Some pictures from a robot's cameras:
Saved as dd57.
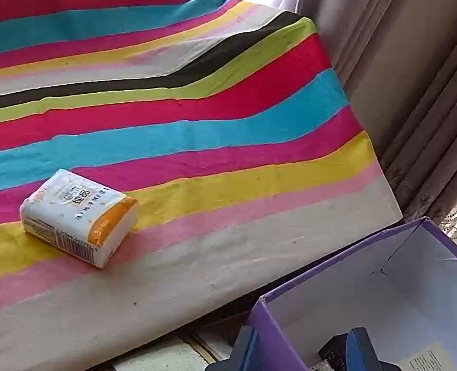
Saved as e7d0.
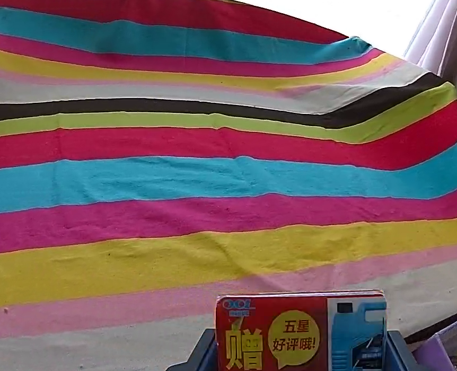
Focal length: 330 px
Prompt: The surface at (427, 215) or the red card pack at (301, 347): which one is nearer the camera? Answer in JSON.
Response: {"value": "red card pack at (301, 347)"}

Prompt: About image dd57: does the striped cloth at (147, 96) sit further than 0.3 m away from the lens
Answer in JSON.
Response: {"value": true}

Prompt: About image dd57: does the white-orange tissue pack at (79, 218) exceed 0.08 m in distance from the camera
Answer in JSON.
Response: {"value": true}

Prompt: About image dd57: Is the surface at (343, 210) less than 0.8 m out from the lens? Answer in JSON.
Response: {"value": true}

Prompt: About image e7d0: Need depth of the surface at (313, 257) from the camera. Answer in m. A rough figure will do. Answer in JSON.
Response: {"value_m": 0.25}

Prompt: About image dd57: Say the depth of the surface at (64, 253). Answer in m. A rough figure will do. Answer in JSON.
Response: {"value_m": 0.20}

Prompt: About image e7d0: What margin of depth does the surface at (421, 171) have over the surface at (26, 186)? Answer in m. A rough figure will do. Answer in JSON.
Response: {"value_m": 0.19}

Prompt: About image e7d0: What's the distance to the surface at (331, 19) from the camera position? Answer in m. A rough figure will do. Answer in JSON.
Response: {"value_m": 0.65}

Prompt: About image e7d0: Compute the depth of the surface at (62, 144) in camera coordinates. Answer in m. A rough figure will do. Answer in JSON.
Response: {"value_m": 0.30}

